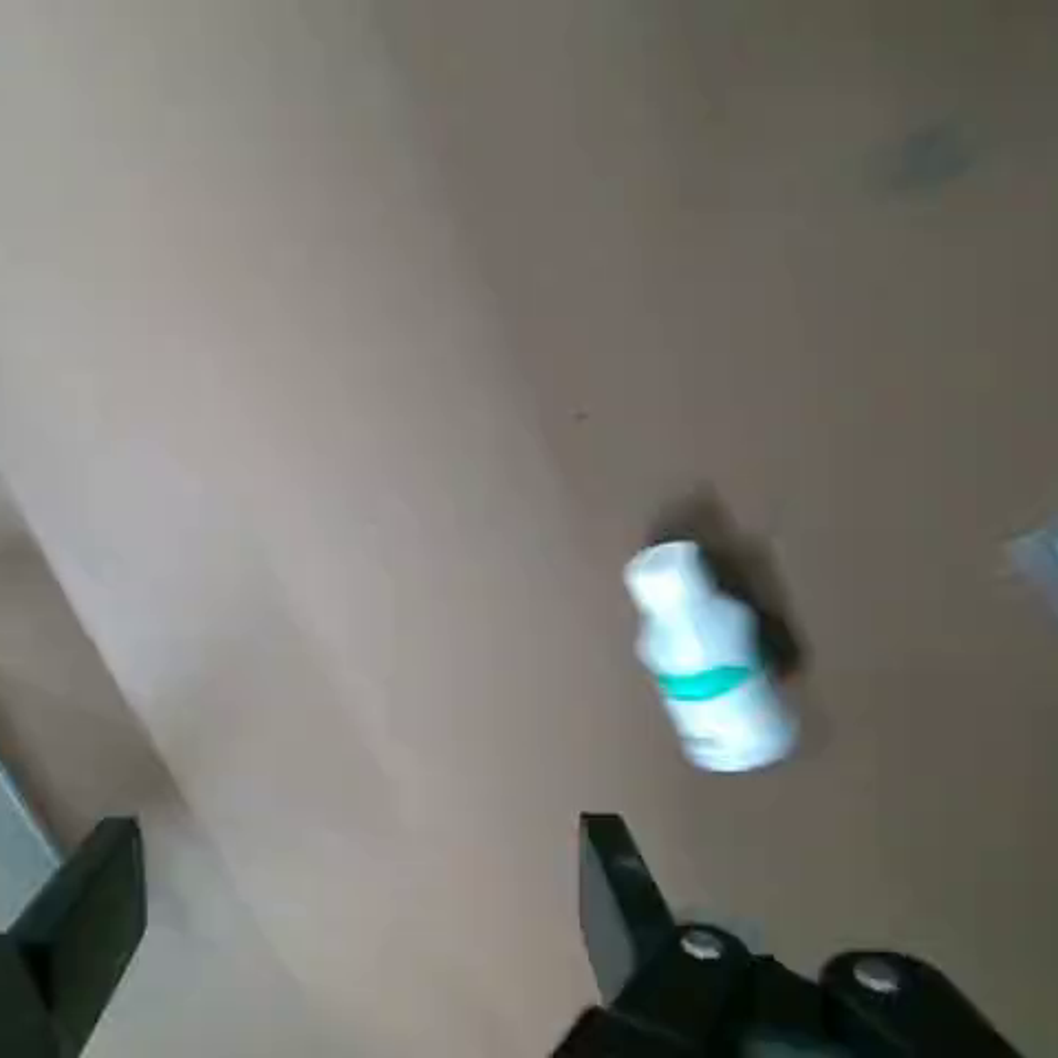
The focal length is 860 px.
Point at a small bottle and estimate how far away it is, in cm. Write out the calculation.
Pixel: (699, 649)
Edges: (661, 545), (747, 769)
Span in the image = √((747 − 661)² + (769 − 545)²) = 240 px
Physical span ≈ 10.5 cm
Depth = focal length × physical span / span in the image = 860 × 10.5 / 240 = 37.6 cm
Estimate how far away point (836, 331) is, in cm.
35.1
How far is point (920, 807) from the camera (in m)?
0.423
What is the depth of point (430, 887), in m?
0.450
